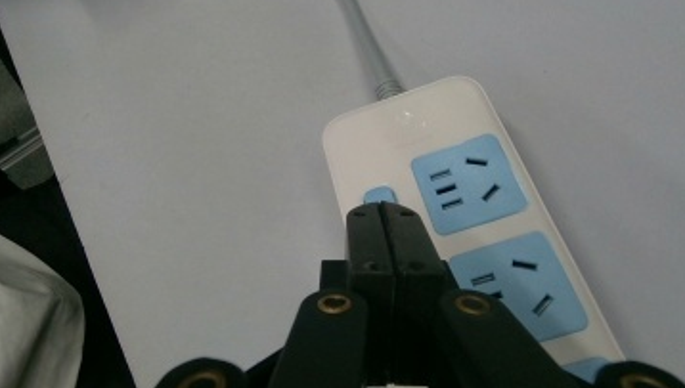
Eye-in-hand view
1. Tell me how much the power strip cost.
I can't tell what the power strip cost from a photo.
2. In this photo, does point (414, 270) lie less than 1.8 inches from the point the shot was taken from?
no
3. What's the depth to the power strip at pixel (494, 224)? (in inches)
5.7
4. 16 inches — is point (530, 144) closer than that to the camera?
yes
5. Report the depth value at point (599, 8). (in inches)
8.1
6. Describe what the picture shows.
A closed black gripper is held over a white power strip with blue socket panels and a grey cord, lying on a pale flat surface.
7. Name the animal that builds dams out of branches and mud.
Beavers build dams out of branches and mud.
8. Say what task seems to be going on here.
The gripper seems to be reaching for the switch on a power strip, perhaps to press it.
